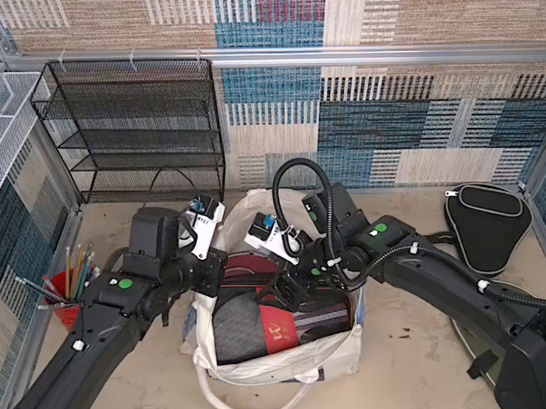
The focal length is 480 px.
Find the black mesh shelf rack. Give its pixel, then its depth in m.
(115, 128), 1.115 m
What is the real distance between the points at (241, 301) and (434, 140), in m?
0.65
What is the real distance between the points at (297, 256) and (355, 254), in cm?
13.3
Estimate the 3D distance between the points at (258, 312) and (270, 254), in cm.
10.9
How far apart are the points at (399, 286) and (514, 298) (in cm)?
13.5
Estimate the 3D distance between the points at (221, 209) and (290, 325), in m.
0.27
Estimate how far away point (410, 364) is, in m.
0.94
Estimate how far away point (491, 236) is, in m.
1.10
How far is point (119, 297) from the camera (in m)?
0.56
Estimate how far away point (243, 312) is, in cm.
86.5
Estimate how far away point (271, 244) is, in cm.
73.4
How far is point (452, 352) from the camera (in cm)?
95.4
